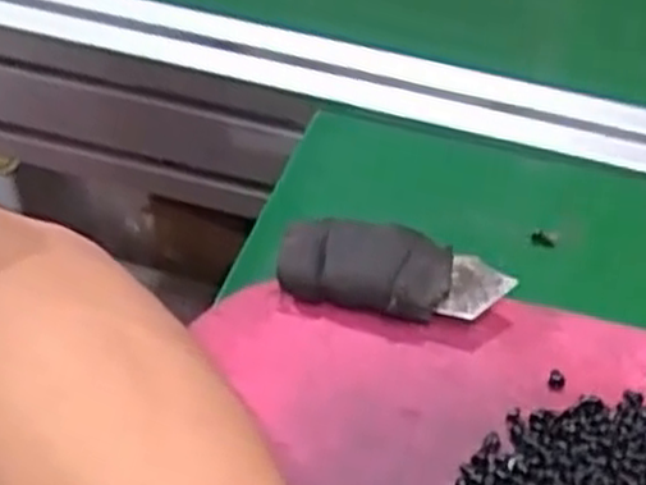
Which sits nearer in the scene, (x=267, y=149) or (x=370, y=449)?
(x=370, y=449)

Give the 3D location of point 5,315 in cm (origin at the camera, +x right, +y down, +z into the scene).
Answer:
(-8.3, 1.9, 26.9)

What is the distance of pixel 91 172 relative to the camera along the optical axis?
49.7 cm

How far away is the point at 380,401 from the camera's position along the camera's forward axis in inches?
11.81

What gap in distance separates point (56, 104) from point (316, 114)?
0.444ft

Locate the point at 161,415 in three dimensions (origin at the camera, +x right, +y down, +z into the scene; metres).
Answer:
(-0.037, 0.040, 0.231)

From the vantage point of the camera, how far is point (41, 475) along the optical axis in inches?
8.99

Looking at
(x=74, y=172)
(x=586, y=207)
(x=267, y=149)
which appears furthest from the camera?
(x=74, y=172)

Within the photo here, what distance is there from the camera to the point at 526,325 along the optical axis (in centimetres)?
31.7

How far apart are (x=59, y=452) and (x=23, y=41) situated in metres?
0.276

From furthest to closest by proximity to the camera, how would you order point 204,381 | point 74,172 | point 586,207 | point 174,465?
point 74,172 → point 586,207 → point 204,381 → point 174,465

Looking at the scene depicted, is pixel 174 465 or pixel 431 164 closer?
pixel 174 465

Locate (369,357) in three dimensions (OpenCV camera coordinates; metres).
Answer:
(0.015, 0.036, 0.311)

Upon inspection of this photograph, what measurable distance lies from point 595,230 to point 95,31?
0.773 ft

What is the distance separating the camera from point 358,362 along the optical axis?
1.019 ft

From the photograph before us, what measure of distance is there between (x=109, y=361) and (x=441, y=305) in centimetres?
11.0

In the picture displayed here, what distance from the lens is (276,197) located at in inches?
18.47

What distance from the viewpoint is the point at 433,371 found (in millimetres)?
305

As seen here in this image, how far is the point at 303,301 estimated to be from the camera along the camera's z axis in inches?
12.75

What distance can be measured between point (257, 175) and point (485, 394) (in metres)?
0.198

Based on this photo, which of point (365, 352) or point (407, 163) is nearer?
point (365, 352)

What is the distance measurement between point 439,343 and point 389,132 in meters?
0.123

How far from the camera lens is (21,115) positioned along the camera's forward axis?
48.8cm
